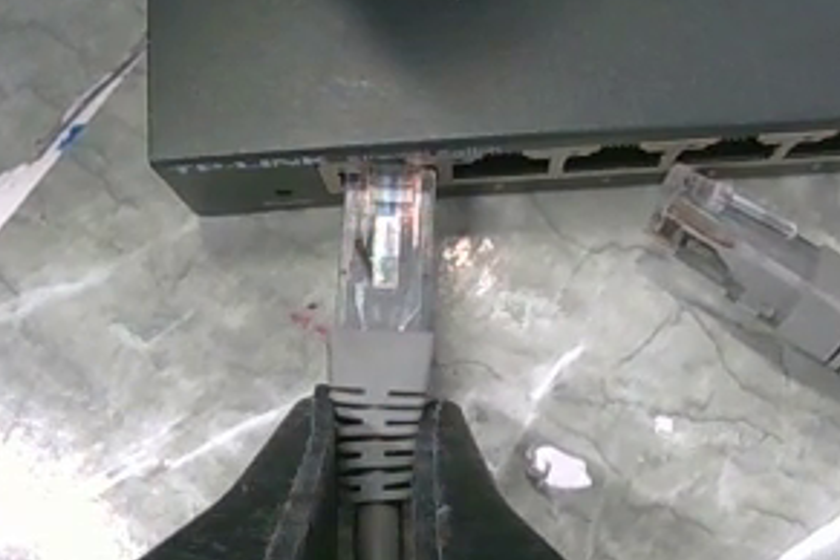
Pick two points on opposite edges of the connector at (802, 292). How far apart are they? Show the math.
True size ~ 1.2 cm
Edge pixels: (777, 333), (828, 252)
Size in pixels = sqrt((828 - 777)**2 + (333 - 252)**2) = 96 px
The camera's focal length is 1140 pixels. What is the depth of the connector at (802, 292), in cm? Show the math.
Depth = focal length * true size / size in pixels = 1140 * 1.2 / 96 = 14.2 cm
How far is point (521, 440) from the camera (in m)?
0.154
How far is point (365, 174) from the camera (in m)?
0.145
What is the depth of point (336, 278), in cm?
15.9
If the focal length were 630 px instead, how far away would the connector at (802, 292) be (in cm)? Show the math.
Depth = focal length * true size / size in pixels = 630 * 1.2 / 96 = 7.9 cm
